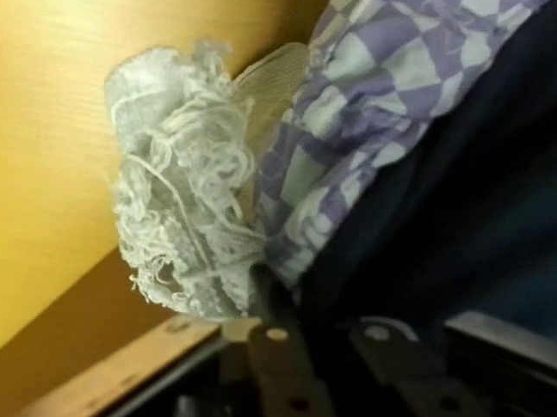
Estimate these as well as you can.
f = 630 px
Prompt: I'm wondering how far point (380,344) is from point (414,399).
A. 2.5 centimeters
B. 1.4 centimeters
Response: A

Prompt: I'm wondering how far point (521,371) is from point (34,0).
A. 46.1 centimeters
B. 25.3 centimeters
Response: A

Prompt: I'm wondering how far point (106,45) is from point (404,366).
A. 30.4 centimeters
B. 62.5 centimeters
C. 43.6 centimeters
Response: C

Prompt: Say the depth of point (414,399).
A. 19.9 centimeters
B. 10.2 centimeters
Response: B

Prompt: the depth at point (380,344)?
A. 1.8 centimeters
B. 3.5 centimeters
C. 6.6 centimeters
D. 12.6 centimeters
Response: D

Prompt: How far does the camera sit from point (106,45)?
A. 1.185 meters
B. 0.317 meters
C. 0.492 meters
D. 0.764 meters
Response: C

